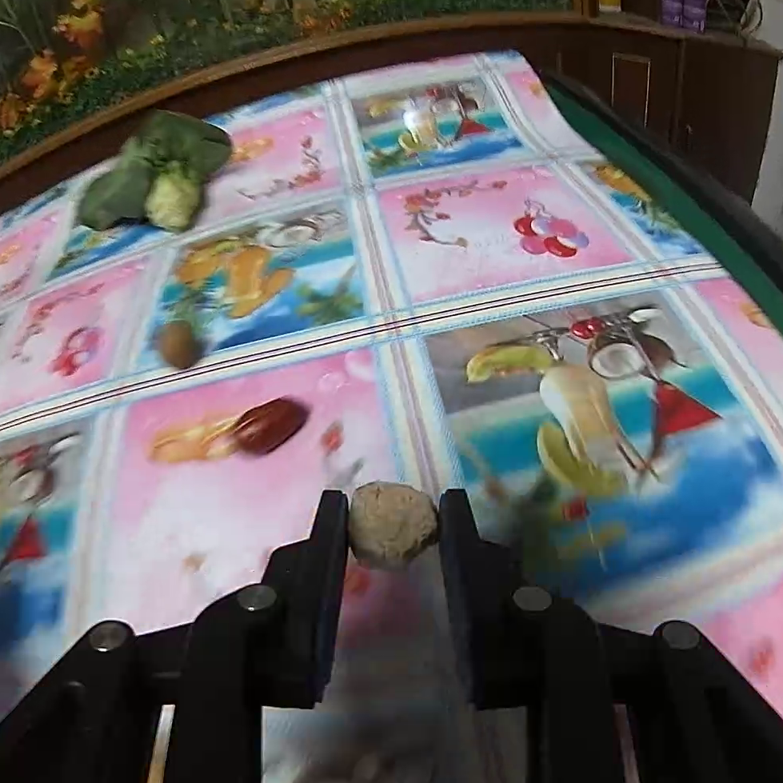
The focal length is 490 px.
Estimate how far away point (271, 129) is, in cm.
37.0
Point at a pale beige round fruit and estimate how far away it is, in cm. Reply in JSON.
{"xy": [393, 524], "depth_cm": 11.4}
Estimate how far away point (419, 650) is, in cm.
12.6
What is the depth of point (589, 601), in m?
0.127
